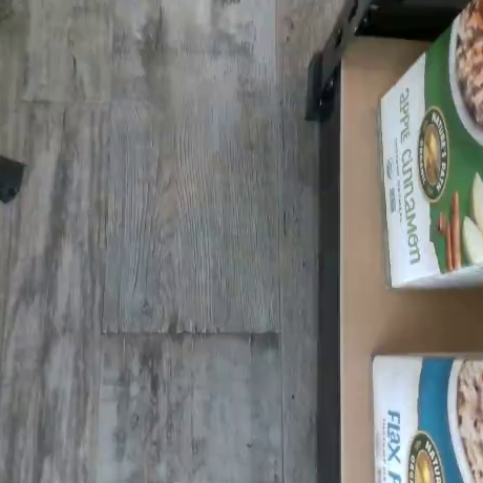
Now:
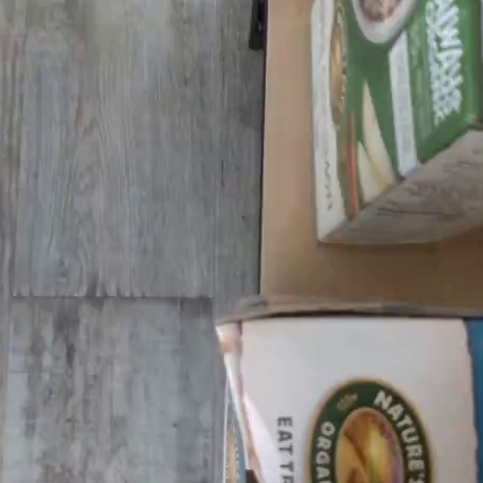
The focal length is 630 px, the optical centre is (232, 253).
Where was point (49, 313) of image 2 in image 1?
[136, 347]
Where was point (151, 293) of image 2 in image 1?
[225, 329]
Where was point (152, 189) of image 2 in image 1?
[224, 239]
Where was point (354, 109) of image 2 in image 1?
[459, 192]
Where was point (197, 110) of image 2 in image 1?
[261, 171]
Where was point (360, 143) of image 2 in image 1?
[468, 218]
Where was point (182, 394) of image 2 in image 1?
[254, 419]
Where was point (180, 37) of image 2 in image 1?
[245, 108]
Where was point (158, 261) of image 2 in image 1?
[230, 302]
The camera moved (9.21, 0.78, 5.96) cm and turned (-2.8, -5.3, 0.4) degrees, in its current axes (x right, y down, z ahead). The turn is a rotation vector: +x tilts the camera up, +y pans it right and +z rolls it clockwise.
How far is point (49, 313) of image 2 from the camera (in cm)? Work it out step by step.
Match in image 1: (136, 347)
Lens distortion: small
Corrected for the turn = (136, 347) rotated by (2.8, 5.3, -0.4) degrees = (196, 315)
Disparity in x = 196 - 49 = 147 px
Pixels from centre = 196 - 232 = -36 px
Depth = (focal length * move right - pixels from centre * move ahead) / disparity = (630 * 9.21 - (-36) * 5.96) / 147 = (5802.3 - (-214.56)) / 147 = 6016.86 / 147 = 40.9 cm
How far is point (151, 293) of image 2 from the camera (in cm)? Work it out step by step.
Match in image 1: (225, 329)
Lens distortion: small
Corrected for the turn = (225, 329) rotated by (2.8, 5.3, -0.4) degrees = (284, 298)
Disparity in x = 284 - 151 = 133 px
Pixels from centre = 284 - 232 = 52 px
Depth = (focal length * move right - pixels from centre * move ahead) / disparity = (630 * 9.21 - 52 * 5.96) / 133 = (5802.3 - 309.92) / 133 = 5492.38 / 133 = 41.3 cm
